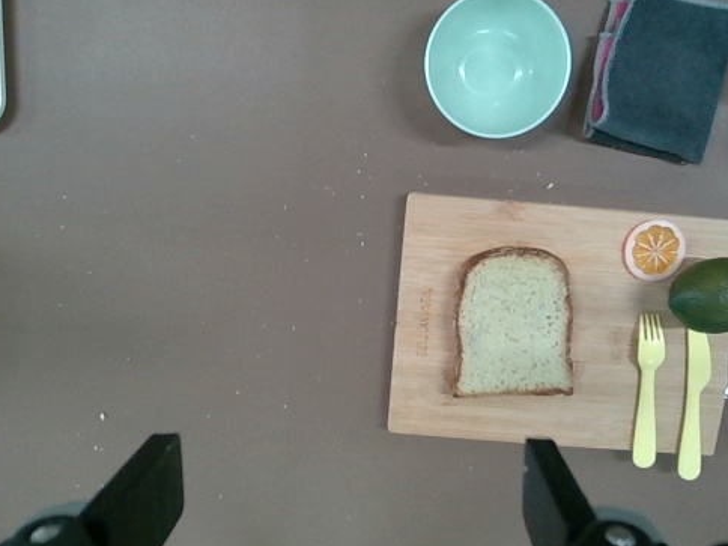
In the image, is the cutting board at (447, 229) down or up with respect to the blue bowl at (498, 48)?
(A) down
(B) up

A

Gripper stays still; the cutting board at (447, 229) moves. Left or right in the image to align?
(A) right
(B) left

B

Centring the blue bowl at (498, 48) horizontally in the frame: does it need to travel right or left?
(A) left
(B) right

A

